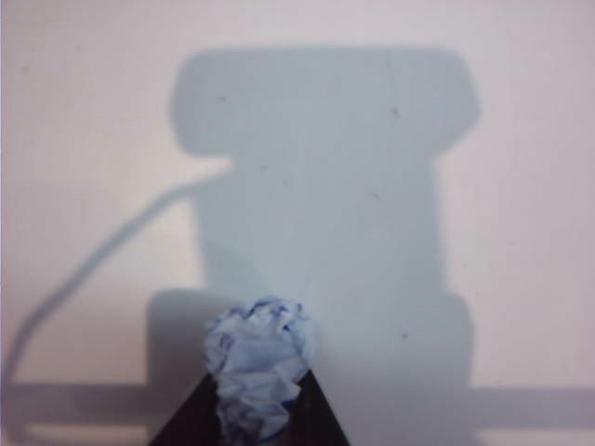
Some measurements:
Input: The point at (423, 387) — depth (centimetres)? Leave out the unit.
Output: 12.7
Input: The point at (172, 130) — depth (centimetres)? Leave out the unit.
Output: 11.9
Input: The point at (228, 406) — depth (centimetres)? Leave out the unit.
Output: 9.0
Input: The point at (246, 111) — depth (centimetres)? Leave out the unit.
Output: 11.9
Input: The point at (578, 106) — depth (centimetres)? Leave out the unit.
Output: 11.9
